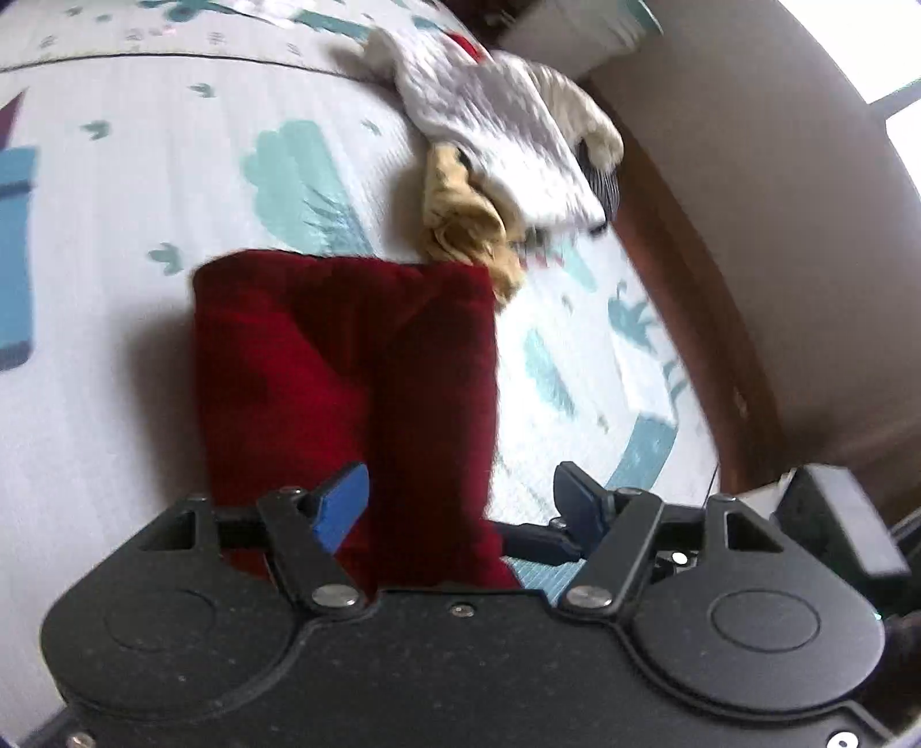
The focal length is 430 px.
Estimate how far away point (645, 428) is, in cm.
55.4
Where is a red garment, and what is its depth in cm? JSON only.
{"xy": [305, 325], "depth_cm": 20.1}
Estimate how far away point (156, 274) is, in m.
0.21
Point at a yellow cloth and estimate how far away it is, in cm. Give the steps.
Pixel: (465, 229)
Endpoints: (426, 253), (495, 206)
Apparent size = sqrt((495 - 426)**2 + (253 - 206)**2) = 83 px
True size ~ 7.4 cm
Distance = focal length * true size / apparent size = 430 * 7.4 / 83 = 38.3 cm
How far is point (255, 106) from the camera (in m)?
0.30
